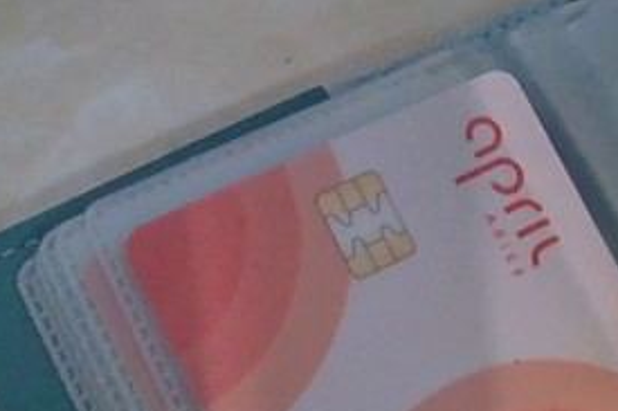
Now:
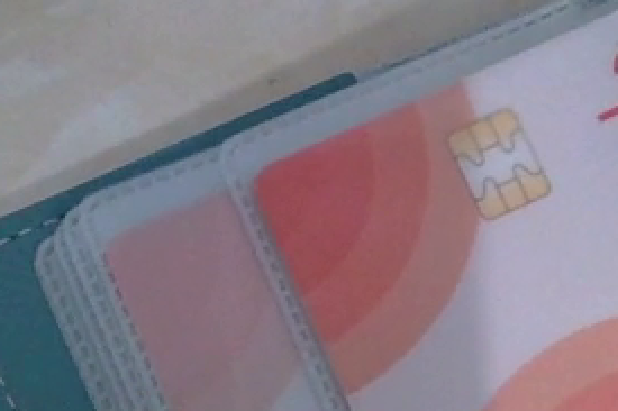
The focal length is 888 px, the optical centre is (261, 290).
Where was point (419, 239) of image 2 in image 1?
moved
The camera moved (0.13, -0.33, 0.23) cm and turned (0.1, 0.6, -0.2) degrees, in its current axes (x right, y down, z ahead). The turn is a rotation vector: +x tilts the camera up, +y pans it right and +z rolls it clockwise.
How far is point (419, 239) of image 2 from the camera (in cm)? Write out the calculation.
Match in image 1: it moved, so can't triangulate
Depth: about 10.1 cm
